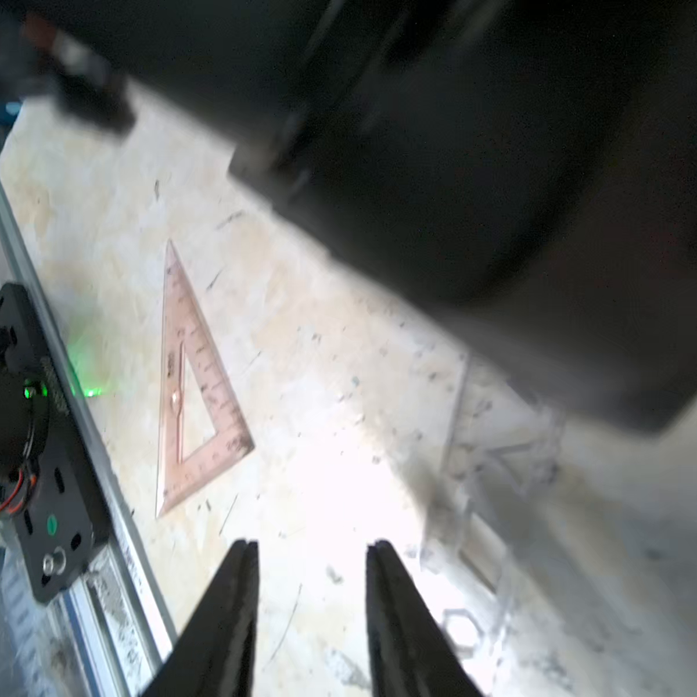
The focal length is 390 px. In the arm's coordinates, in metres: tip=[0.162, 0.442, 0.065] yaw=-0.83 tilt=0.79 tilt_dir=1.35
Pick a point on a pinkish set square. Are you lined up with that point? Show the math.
Pinkish set square: pixel (195, 393)
Where the gripper would land if lowered vertically: (381, 511)
Offset right in the picture ≈ -0.095 m
Offset up in the picture ≈ 0.040 m
Picture right, in the arm's axes = (cos(yaw), sin(yaw)) = (cos(-0.83), sin(-0.83)) = (0.675, -0.738)
Picture up, in the arm's axes = (-sin(yaw), cos(yaw)) = (0.738, 0.675)
Move = offset right × picture right + offset up × picture up = -0.095 × (0.675, -0.738) + 0.040 × (0.738, 0.675) = (-0.035, 0.097) m
Goal = tip + move = (0.162, 0.442) + (-0.035, 0.097) = (0.127, 0.539) m
Length of the move = √((-0.035)² + 0.097²) = 0.103 m
Lined up (within 0.02 m)? 0.103 ≥ 0.02, so no
